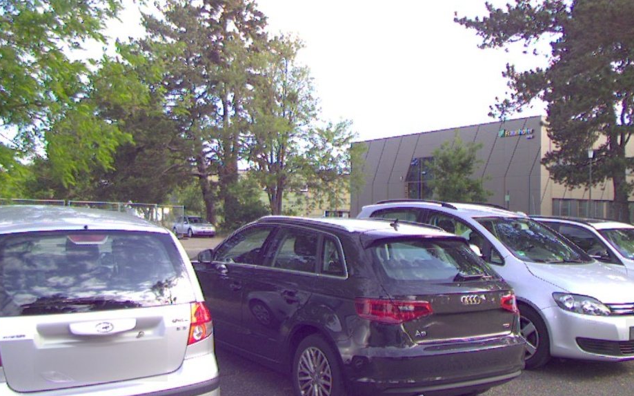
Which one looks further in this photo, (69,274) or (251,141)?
(251,141)

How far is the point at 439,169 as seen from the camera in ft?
169

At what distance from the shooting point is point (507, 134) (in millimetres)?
62841

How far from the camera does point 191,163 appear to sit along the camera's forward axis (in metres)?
49.4

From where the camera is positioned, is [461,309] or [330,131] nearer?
[461,309]

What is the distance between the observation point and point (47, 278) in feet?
12.2

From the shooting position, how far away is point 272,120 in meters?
42.8

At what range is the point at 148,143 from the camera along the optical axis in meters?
46.2

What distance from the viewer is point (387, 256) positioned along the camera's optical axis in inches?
188

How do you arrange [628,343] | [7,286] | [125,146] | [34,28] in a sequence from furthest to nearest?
1. [125,146]
2. [34,28]
3. [628,343]
4. [7,286]

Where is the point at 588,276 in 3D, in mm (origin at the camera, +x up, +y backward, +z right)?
(-752, -6876, 2686)

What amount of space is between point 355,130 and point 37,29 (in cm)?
3941

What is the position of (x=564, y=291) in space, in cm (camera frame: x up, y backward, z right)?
(-89, -688, 246)

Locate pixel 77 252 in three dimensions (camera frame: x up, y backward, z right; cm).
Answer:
(-37, -473, -170)

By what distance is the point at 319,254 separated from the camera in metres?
5.23

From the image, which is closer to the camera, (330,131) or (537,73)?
(537,73)

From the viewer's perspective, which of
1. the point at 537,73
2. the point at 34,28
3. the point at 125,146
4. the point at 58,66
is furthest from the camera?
the point at 125,146

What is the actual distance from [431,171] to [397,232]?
48015mm

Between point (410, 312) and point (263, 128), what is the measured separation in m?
41.0

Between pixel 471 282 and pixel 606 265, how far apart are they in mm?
3081

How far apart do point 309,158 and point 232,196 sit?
244 inches

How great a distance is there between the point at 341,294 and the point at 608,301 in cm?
318

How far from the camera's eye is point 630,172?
43.0m
